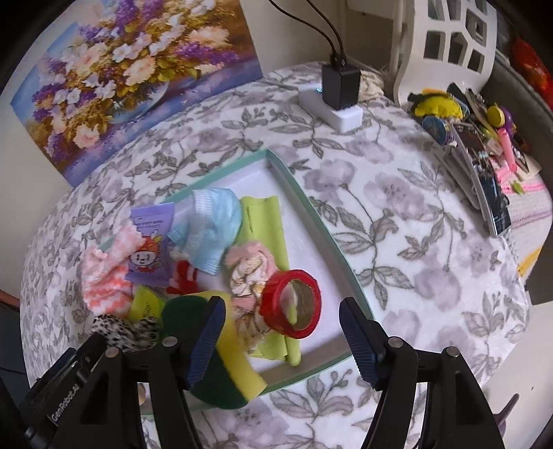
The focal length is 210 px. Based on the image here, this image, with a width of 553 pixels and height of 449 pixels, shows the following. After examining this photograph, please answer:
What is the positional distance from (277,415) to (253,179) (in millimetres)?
266

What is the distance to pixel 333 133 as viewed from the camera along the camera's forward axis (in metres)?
0.27

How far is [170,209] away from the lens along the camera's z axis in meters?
0.23

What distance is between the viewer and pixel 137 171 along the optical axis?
0.31 metres

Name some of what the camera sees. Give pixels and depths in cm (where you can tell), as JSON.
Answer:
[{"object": "purple packet", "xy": [149, 242], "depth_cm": 20.9}, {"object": "teal-rimmed white box", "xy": [311, 214], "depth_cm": 20.4}, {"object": "black adapter", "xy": [339, 93], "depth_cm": 22.4}, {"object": "flower painting", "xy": [121, 76]}, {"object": "black-and-white scrunchie", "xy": [128, 332], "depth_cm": 16.1}, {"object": "green-and-yellow sponge", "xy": [214, 380], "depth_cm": 12.6}]

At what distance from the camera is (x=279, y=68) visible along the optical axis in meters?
0.40

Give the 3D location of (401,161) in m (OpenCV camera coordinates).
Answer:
(0.166, -0.111, 0.240)

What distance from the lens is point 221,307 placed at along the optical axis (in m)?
0.10

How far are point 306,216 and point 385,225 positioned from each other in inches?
3.46

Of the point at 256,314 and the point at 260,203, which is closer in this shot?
the point at 256,314

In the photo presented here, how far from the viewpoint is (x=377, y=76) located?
0.902 feet

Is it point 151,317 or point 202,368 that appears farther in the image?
point 151,317

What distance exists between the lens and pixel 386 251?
20.0 centimetres

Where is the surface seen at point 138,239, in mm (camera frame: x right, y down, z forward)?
(-160, -4, 202)

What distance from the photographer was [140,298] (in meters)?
0.19

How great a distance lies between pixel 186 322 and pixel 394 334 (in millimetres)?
183

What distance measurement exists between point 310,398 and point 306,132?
332 millimetres

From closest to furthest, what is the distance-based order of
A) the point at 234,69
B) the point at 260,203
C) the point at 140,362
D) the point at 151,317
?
the point at 140,362 < the point at 151,317 < the point at 260,203 < the point at 234,69
